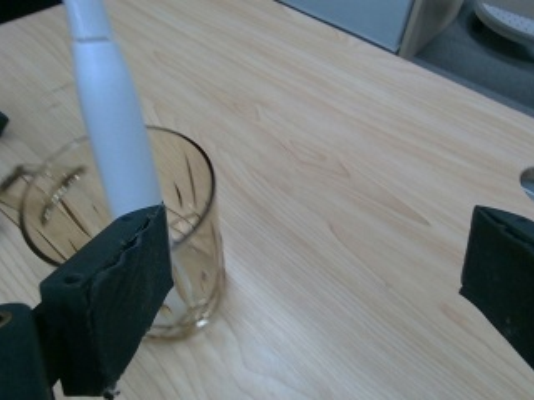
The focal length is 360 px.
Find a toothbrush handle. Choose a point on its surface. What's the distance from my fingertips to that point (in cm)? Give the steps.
Where the fingertips would meet: pixel (314, 227), depth ≈ 11.2 cm
Toothbrush handle: pixel (112, 117), depth ≈ 14.3 cm
Ahead = object depth − fingertip depth = 14.3 − 11.2 = 3.1 cm
Right of the fingertips ≈ -7.8 cm
Down from the fingertips ≈ -4.1 cm
Distance = √(ahead² + right² + down²) = √(3.1² + (-7.8)² + (-4.1)²) = 9.3 cm
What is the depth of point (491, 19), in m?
1.477
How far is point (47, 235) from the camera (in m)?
0.152
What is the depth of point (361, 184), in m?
0.286
